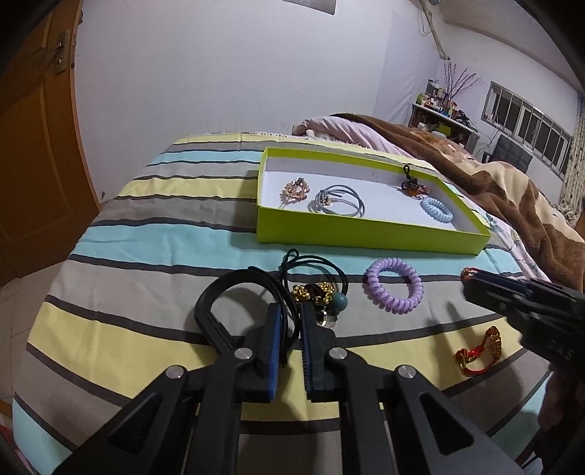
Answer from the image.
If you measured from the camera, would the spot at pixel (265,444) or the spot at pixel (304,146) be closer?
(a) the spot at pixel (265,444)
(b) the spot at pixel (304,146)

a

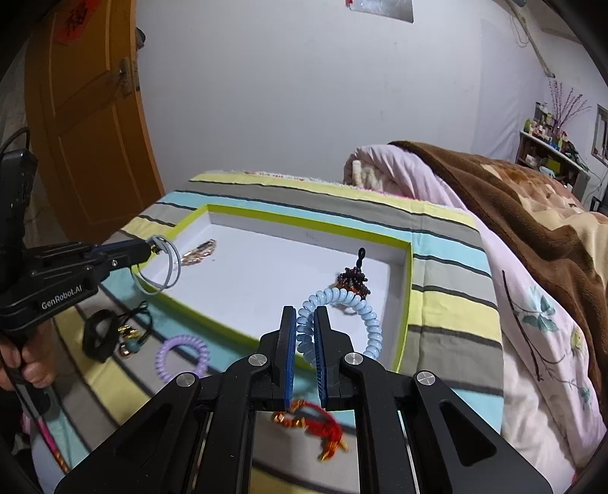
If you measured from the camera, would the spot at pixel (398,162) or the spot at pixel (490,156) be closer?
(a) the spot at pixel (398,162)
(b) the spot at pixel (490,156)

a

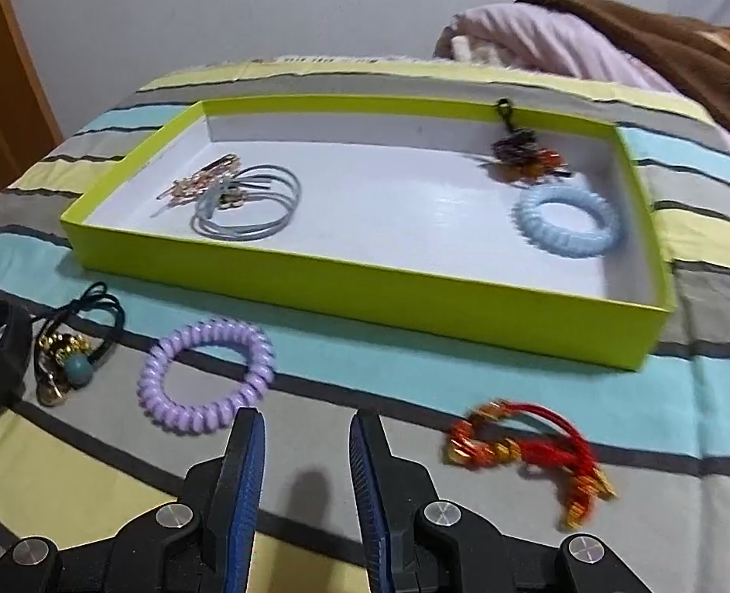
If you measured from the camera, would the spot at pixel (573,156) or the spot at pixel (417,302) be closer?
(a) the spot at pixel (573,156)
(b) the spot at pixel (417,302)

b

